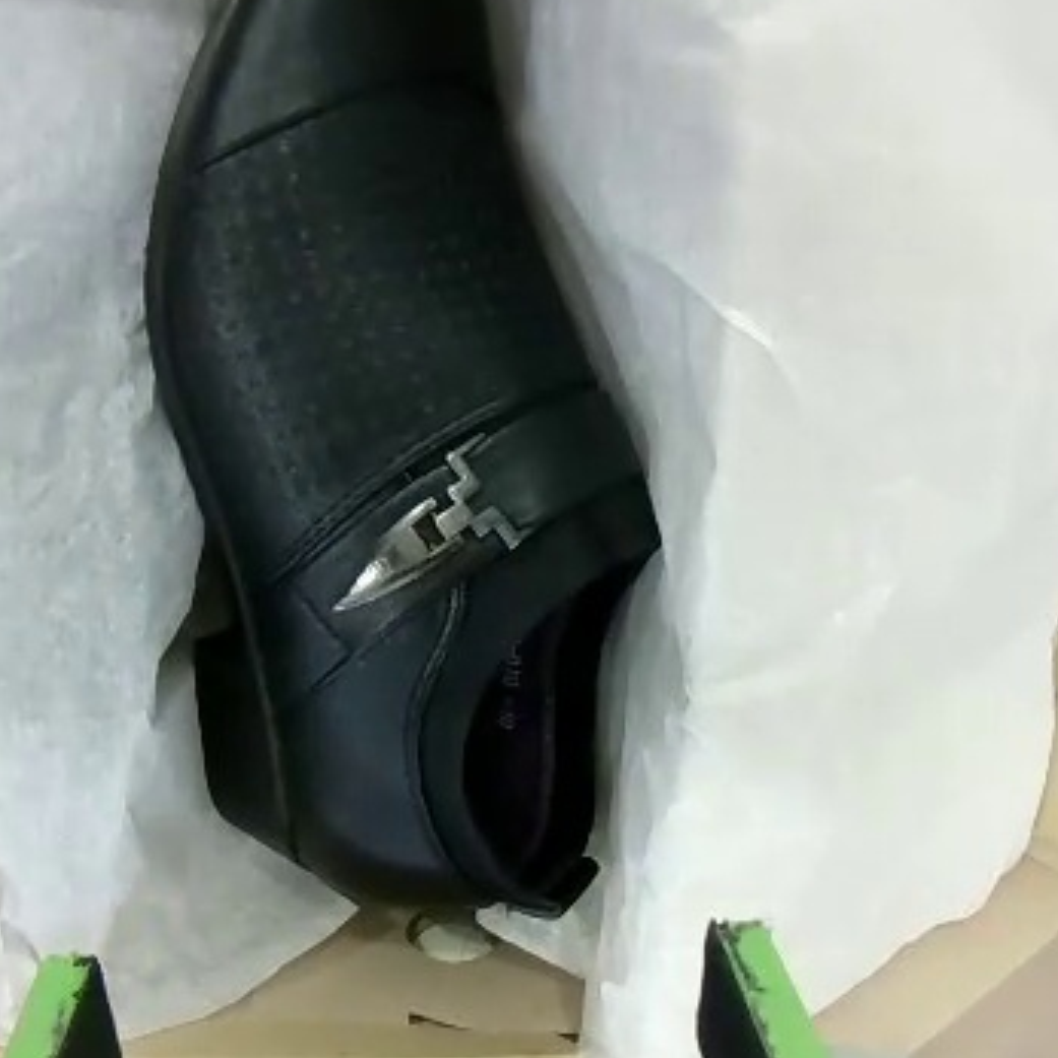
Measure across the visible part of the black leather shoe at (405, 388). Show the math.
True size: about 9.3 cm
Edges: (173, 419), (587, 365)
Size in the image = sqrt((587 - 173)^2 + (419 - 365)^2) = 418 px
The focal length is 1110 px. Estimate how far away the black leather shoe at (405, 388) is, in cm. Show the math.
Depth = focal length * true size / size in the image = 1110 * 9.3 / 418 = 24.7 cm
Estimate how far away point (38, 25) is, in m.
0.202
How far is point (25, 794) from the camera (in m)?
0.251
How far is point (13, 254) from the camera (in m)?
0.215
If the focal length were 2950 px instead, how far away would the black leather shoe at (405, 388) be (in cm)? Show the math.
Depth = focal length * true size / size in the image = 2950 * 9.3 / 418 = 65.6 cm
